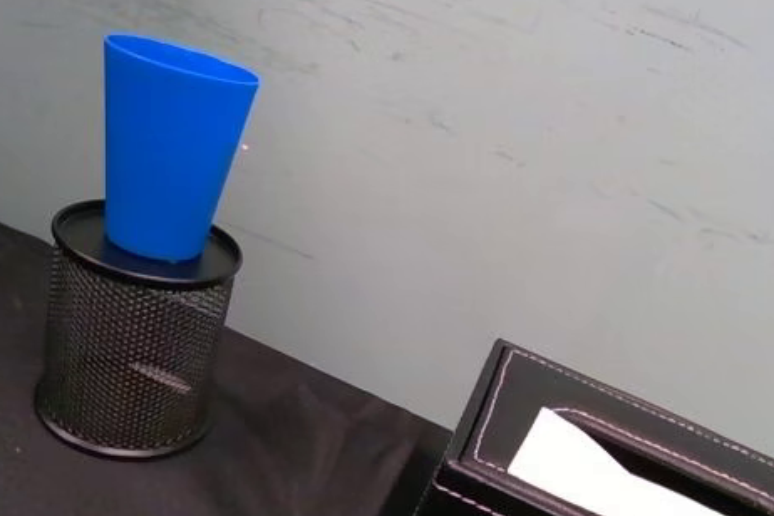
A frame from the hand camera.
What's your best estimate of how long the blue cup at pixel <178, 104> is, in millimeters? around 95 millimeters
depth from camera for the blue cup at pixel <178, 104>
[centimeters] around 24.8 centimeters
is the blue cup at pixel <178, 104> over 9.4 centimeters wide no
